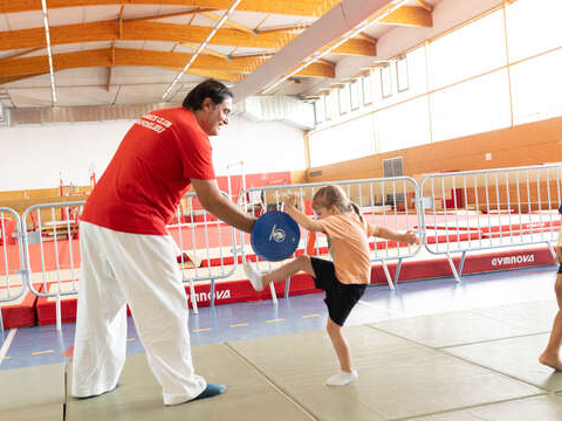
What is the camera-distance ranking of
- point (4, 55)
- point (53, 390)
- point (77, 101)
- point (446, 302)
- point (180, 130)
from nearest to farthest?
1. point (180, 130)
2. point (53, 390)
3. point (446, 302)
4. point (4, 55)
5. point (77, 101)

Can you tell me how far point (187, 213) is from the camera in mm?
15307

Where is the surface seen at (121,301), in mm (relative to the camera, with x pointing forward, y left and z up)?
(2603, 812, -461)

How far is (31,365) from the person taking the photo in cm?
362

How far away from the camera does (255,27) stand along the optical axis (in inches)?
641

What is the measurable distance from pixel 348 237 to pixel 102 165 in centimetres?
2156

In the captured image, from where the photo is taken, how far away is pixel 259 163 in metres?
24.7

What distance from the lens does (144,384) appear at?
2.88m

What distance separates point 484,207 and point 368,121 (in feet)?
25.5

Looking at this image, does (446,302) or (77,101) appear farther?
(77,101)

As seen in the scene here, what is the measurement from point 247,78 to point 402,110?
546 cm

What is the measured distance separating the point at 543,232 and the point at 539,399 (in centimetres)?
534

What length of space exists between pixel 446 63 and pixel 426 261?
11.1m

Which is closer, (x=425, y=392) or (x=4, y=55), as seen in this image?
(x=425, y=392)

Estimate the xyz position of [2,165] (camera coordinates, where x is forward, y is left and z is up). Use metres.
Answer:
(21.40, 11.74, 1.91)

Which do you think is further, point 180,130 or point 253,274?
point 253,274

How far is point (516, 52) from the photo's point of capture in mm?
13112

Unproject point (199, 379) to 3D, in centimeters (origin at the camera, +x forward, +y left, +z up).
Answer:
(258, 41, -85)

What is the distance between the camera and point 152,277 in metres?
2.43

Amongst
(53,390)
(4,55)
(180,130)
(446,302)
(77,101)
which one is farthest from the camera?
(77,101)

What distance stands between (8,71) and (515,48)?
15.2m

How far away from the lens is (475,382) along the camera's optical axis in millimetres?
2651

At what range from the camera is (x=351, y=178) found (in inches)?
829
